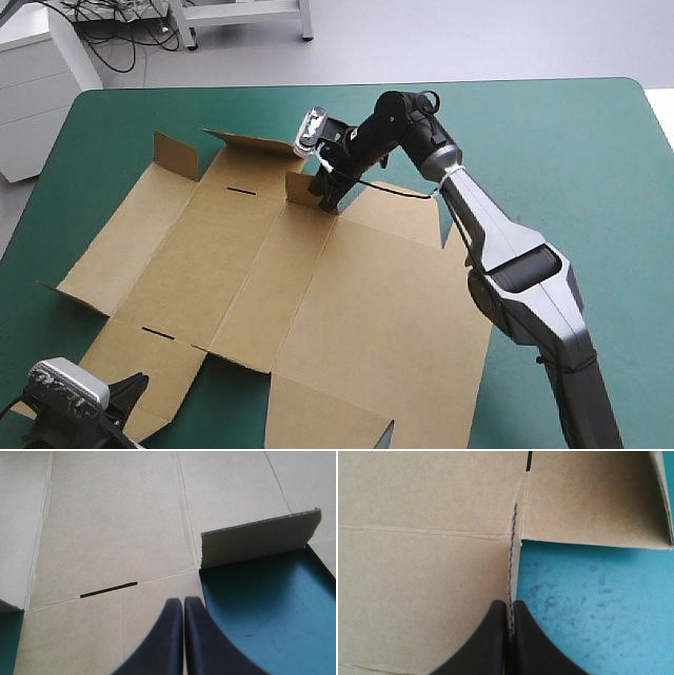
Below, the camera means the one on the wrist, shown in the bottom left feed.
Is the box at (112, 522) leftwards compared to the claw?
yes
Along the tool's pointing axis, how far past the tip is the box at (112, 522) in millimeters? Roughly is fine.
approximately 220 mm
